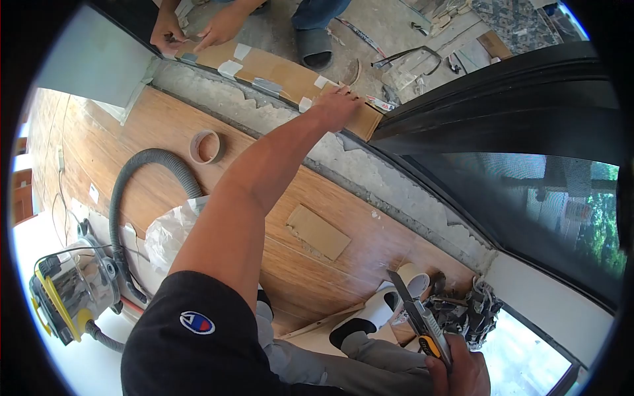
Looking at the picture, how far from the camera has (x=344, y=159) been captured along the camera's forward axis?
0.536m

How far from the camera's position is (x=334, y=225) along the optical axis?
0.523 metres

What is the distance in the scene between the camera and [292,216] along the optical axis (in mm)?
495

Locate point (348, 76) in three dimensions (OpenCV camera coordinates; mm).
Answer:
(88, -440, 597)

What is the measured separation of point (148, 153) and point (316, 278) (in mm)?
585

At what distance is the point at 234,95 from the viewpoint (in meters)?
0.465

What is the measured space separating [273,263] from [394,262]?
0.355 meters

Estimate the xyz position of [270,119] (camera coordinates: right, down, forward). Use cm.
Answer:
(-13.9, -22.4, 49.4)

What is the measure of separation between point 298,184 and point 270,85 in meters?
0.263

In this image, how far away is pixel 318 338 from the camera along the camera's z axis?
548 millimetres

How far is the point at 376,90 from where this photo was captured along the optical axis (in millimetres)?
619

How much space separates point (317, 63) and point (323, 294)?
71.9cm

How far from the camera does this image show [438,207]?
1.986 ft

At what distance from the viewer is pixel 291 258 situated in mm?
520

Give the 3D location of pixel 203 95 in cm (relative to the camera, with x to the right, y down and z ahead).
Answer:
(-34.8, -31.7, 45.0)

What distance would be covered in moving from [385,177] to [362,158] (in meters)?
0.089

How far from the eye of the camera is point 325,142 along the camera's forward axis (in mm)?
522
